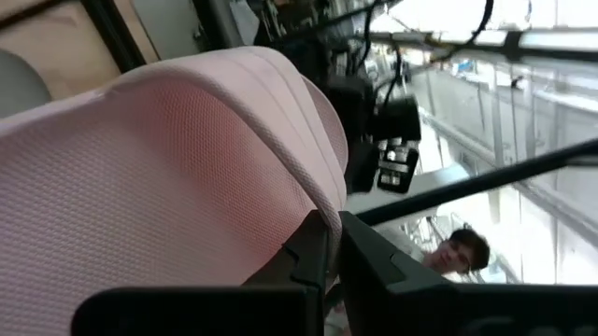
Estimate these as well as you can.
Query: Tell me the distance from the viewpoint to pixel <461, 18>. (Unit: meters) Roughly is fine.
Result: About 3.00 meters
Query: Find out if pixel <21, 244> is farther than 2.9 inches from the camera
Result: Yep
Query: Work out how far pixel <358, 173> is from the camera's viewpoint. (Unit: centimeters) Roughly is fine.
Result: About 31 centimeters
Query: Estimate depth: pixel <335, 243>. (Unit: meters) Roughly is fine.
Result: About 0.09 meters
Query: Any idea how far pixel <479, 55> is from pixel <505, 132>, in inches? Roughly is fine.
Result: About 64 inches
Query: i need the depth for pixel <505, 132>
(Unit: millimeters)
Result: About 3273 millimeters
